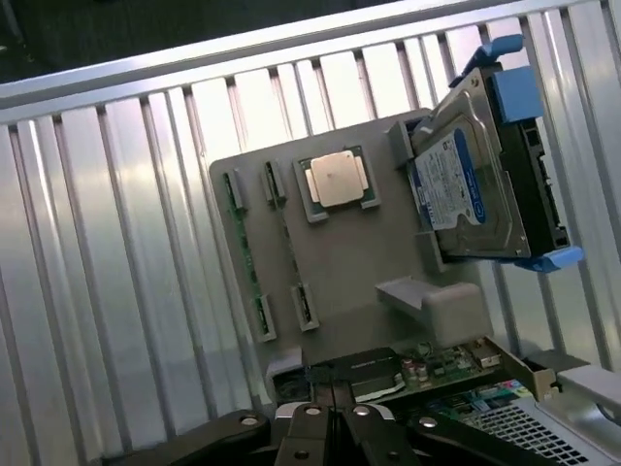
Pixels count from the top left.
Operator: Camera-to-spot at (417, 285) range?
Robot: 28.7 centimetres
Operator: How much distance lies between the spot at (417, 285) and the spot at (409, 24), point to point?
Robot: 24.2 centimetres
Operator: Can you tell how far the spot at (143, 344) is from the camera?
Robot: 33.6 centimetres
